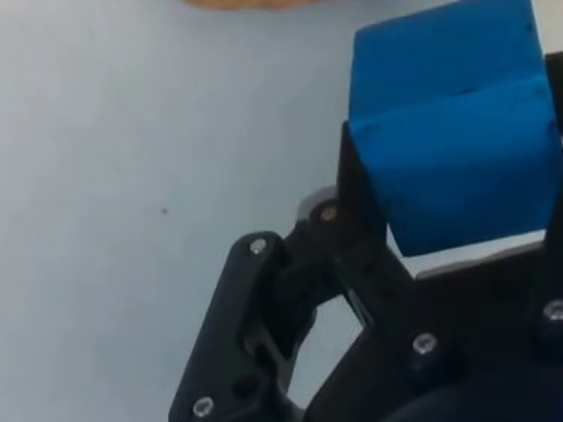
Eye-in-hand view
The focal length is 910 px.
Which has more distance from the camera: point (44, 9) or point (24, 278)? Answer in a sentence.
Seen from the camera, of point (24, 278) and point (44, 9) the further one is point (24, 278).
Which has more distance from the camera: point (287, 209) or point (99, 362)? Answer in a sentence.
Seen from the camera, of point (99, 362) and point (287, 209) the further one is point (99, 362).
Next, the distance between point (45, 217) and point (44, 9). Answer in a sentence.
The estimated distance from point (44, 9) to point (45, 217) is 0.108 m.
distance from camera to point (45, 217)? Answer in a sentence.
The picture puts point (45, 217) at a depth of 0.447 m.
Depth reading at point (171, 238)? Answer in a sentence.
The picture puts point (171, 238) at a depth of 0.445 m.
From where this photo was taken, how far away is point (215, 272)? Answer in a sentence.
Point (215, 272) has a depth from the camera of 0.454 m.
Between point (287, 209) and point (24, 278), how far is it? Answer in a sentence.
The distance of point (24, 278) from point (287, 209) is about 0.145 m.
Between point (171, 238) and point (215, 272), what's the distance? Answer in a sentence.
Point (215, 272) lies at a distance from point (171, 238) of about 0.028 m.
